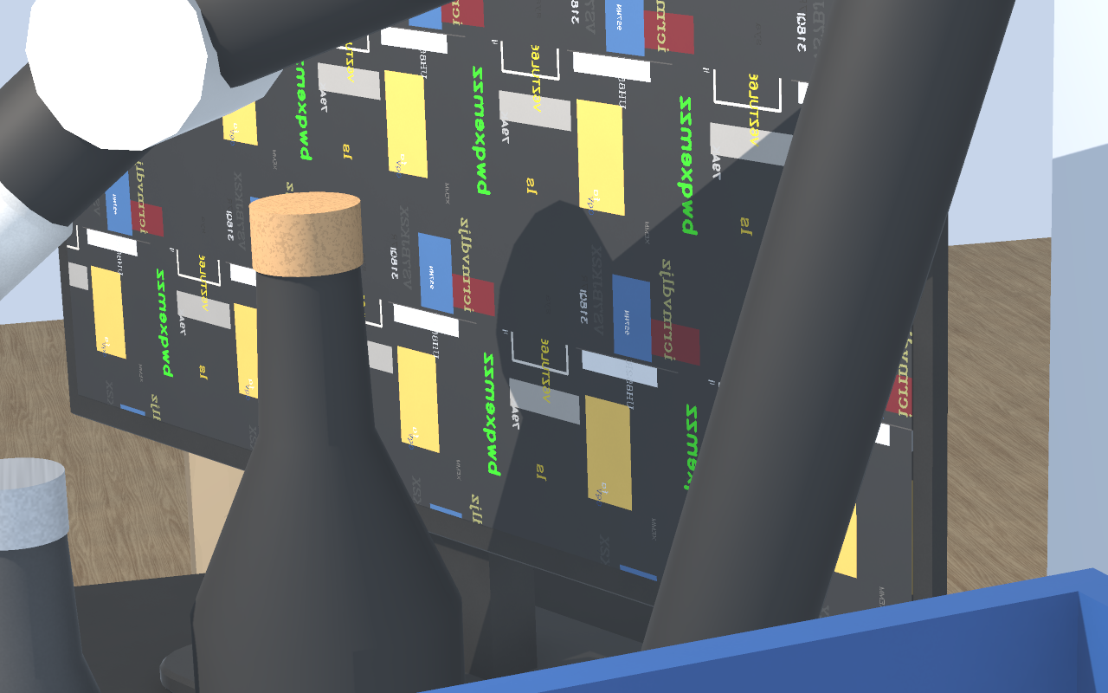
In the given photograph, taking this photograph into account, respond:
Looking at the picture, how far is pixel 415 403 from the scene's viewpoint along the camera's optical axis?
1209mm

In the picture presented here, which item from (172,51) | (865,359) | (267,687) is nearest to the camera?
(267,687)

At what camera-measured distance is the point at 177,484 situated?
4.104 meters

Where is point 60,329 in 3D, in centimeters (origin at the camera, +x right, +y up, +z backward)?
(-87.2, 3.0, -503.3)

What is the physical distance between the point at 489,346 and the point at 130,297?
265mm

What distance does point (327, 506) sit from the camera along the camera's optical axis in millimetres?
768

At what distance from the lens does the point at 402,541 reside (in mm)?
778

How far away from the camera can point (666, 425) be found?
109.4 centimetres

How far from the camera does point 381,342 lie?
1220mm

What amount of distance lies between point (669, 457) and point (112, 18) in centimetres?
28.6

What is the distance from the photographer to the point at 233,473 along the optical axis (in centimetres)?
228.0

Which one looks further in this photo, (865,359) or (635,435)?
(635,435)

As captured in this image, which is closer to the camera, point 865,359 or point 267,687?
point 267,687

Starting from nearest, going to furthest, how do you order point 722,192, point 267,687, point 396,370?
point 267,687, point 722,192, point 396,370

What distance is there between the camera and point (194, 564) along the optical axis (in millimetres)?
2306

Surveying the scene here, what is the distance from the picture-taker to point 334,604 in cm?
76.4

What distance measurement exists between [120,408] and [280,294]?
0.641 meters

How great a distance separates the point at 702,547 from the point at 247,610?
167 millimetres

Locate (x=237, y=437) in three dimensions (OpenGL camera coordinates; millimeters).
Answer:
(-146, -42, -1316)

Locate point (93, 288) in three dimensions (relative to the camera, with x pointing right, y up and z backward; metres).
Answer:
(-0.223, 0.028, -1.384)

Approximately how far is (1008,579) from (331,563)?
2.908 metres

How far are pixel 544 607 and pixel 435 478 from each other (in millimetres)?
156
